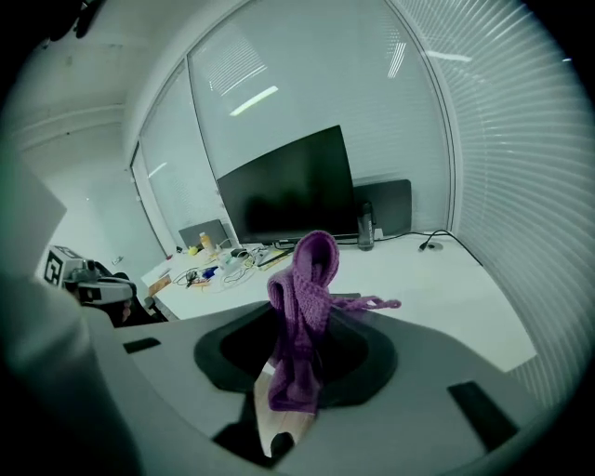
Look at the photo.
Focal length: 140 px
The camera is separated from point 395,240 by 21 in.
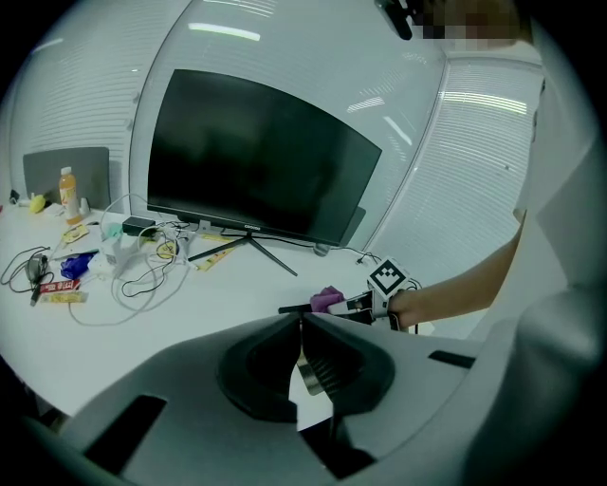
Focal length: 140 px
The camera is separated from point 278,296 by 14 in.
